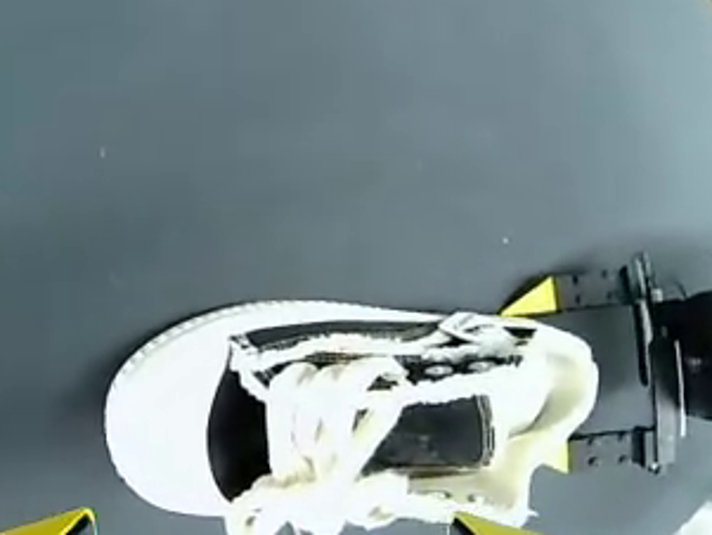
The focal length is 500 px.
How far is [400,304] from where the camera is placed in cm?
27.8

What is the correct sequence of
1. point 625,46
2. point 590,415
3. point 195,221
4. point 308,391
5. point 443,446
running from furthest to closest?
point 625,46
point 590,415
point 195,221
point 443,446
point 308,391

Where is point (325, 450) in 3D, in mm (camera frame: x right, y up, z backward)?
(-10, -68, -177)

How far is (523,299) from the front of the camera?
29.8 cm

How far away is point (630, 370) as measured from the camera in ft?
1.133

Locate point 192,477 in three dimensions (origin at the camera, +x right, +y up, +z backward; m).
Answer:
(-0.066, -0.086, -0.185)

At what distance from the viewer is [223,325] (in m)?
0.214

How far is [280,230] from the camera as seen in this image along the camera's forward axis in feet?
0.846

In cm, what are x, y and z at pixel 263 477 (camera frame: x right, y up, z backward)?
(-3.5, -8.3, -18.4)

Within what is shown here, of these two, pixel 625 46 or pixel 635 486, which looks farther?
pixel 625 46

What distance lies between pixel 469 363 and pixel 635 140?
0.960ft

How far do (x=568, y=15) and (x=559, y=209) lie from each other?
0.179 metres

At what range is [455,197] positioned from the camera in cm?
29.6

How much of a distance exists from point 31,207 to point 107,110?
64 millimetres

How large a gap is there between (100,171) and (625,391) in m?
0.386

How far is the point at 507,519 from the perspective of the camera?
0.595 feet

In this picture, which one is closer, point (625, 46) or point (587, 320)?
point (587, 320)

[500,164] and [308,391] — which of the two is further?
[500,164]

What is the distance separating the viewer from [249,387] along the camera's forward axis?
0.617ft

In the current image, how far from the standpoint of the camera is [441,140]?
0.296m

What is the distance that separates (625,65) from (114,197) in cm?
42.0

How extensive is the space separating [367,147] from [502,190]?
9.3 centimetres

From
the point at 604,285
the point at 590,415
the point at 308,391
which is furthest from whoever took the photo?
the point at 590,415
